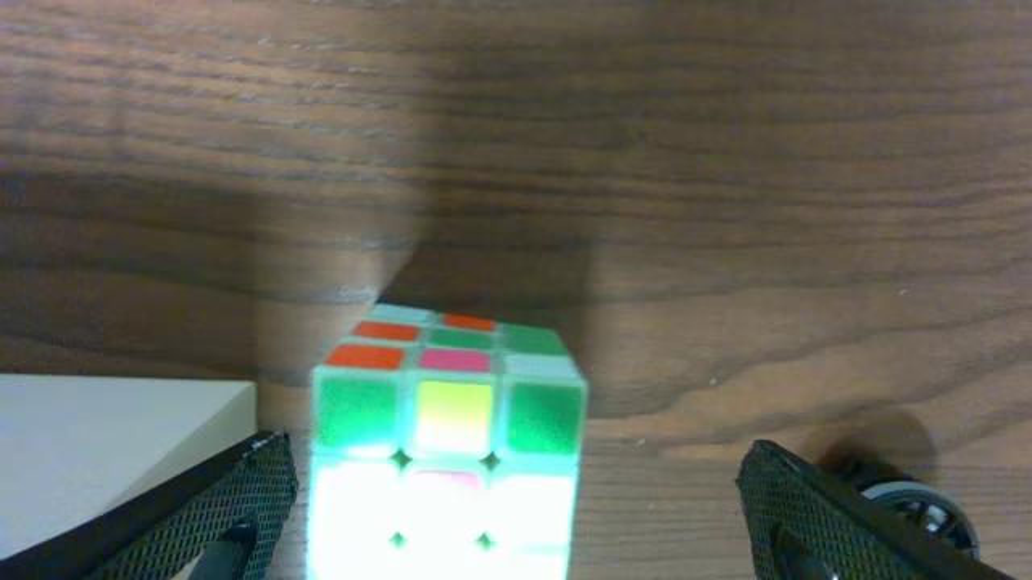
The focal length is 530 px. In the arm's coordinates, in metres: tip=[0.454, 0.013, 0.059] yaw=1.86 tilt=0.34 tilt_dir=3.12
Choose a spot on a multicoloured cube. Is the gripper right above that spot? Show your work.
Multicoloured cube: at (449, 392)
Going straight down, the gripper lands at: (504, 450)
Offset right in the image: about -0.012 m
Offset up in the image: about 0.014 m
Image right, in the arm's axes = (cos(yaw), sin(yaw)) = (cos(1.86), sin(1.86)) = (-0.285, 0.958)
Image up, in the arm's axes = (-sin(yaw), cos(yaw)) = (-0.958, -0.285)
Move = offset right * image right + offset up * image up = -0.012 * (-0.285, 0.958) + 0.014 * (-0.958, -0.285) = (-0.010, -0.015) m
Target = tip + move = (0.454, 0.013) + (-0.010, -0.015) = (0.444, -0.002) m
Length of the move = sqrt((-0.010)^2 + (-0.015)^2) = 0.018 m
Lined up (within 0.02 m)? 0.018 < 0.02, so yes
